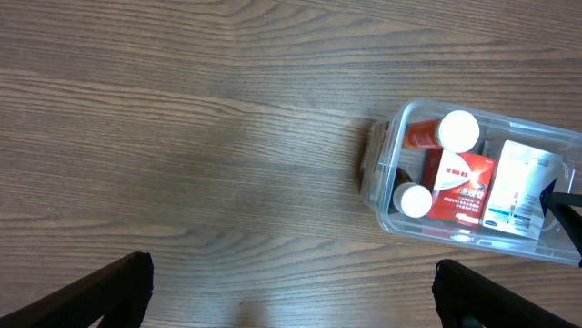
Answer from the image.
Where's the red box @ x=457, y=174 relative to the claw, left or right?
Right.
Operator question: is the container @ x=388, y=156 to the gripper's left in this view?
No.
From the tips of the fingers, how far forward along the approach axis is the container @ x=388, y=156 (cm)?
About 19.4 cm.
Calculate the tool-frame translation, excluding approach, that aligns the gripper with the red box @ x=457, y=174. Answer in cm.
Right: 19.7 cm, down: 9.2 cm.
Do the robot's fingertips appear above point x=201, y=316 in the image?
Yes.
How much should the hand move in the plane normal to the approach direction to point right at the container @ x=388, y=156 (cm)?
Right: 9.5 cm, down: 4.8 cm.
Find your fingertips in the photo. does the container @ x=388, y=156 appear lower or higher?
Higher.
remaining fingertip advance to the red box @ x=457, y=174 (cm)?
About 23.8 cm.
